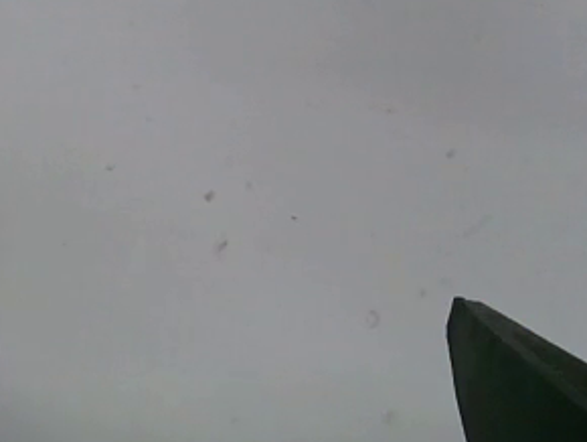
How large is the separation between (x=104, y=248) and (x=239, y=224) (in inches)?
3.63

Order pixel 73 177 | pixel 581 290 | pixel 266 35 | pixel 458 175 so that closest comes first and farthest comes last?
pixel 581 290 < pixel 458 175 < pixel 266 35 < pixel 73 177

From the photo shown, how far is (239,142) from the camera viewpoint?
1.350 feet

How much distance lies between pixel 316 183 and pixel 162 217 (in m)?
0.095

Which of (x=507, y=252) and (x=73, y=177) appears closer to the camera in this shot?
(x=507, y=252)

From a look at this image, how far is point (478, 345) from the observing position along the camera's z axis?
0.134m

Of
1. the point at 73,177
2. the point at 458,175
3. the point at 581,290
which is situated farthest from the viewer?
the point at 73,177

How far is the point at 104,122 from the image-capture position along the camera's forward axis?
453 millimetres

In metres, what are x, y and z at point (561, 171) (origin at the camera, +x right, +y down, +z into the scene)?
(0.111, -0.021, 0.338)

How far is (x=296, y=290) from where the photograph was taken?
397 millimetres

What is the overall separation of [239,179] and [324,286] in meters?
0.072

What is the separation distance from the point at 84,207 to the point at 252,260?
117 mm

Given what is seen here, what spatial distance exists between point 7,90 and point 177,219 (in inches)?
6.07

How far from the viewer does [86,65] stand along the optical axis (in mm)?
460

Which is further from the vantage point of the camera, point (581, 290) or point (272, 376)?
point (272, 376)

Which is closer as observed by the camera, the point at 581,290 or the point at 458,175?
the point at 581,290

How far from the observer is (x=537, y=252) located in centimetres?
34.4

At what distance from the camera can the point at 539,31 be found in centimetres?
34.2

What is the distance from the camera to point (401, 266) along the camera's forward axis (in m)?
0.371

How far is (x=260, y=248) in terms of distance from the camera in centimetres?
40.6

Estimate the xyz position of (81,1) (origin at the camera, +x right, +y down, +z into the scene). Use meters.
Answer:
(-0.124, -0.129, 0.461)

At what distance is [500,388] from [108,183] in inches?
14.17

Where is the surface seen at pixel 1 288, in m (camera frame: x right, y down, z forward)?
(-0.184, 0.043, 0.494)
